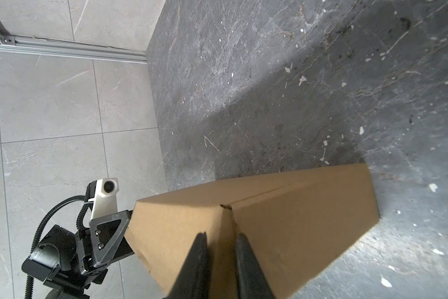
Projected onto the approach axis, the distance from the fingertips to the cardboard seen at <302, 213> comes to 2.3 cm.
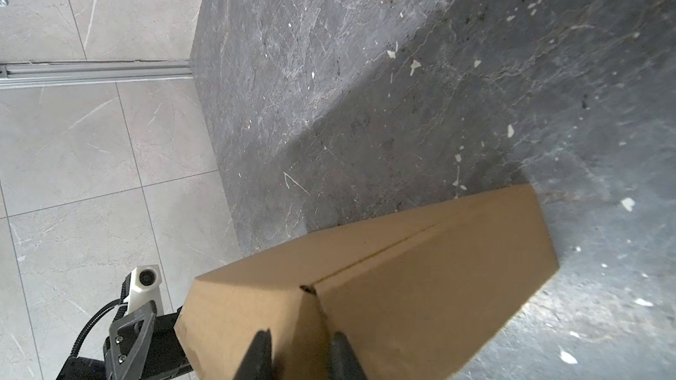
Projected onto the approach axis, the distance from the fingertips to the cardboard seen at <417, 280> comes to 2.7 cm.
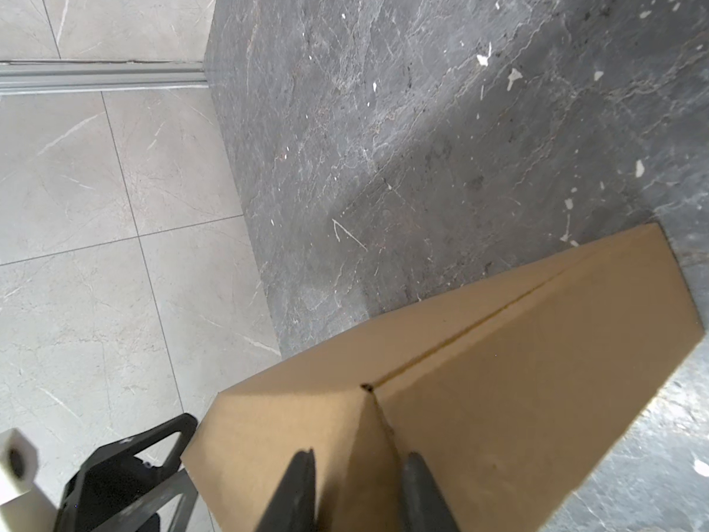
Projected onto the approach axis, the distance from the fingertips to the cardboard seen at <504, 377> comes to 2.4 cm.
